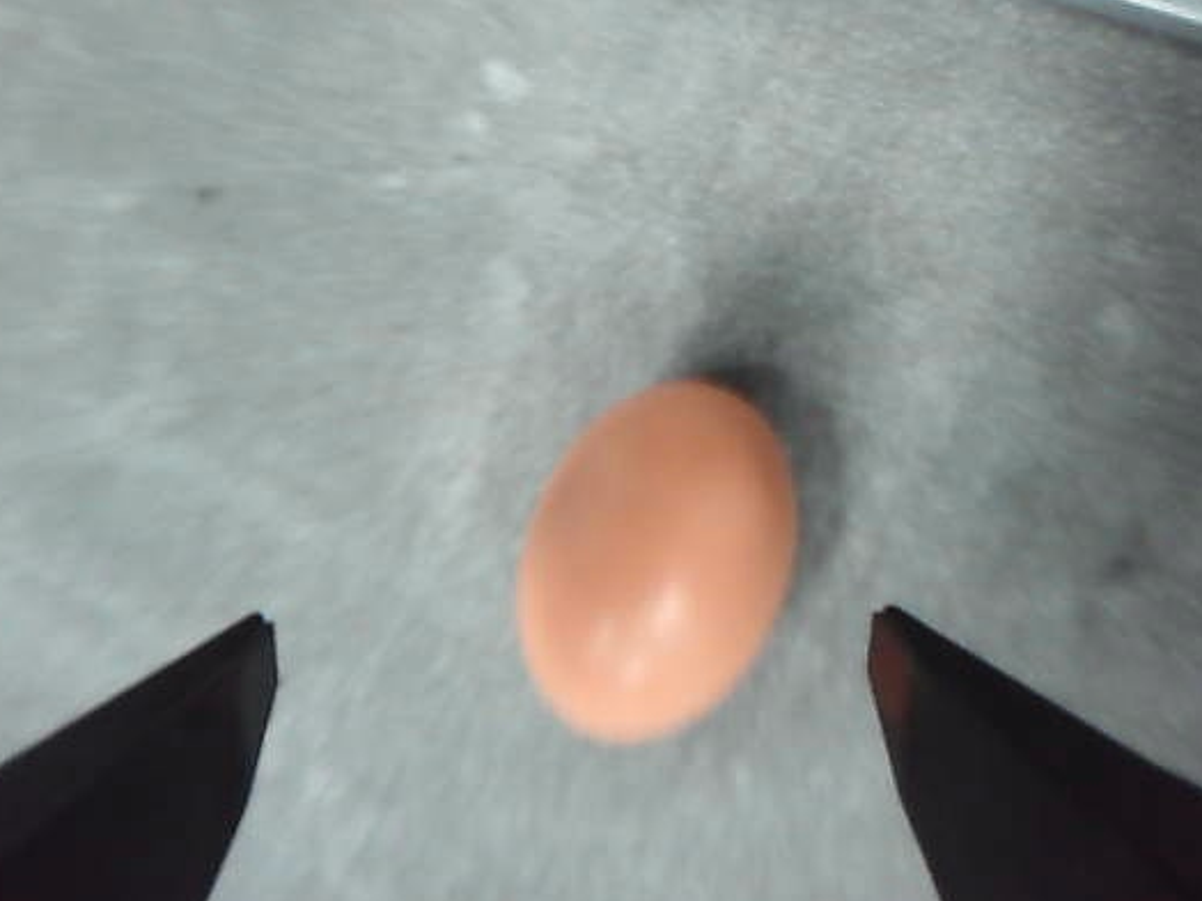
Q: Let me know whether the egg at 661,562 exceeds 0.072 m in width.
A: No.
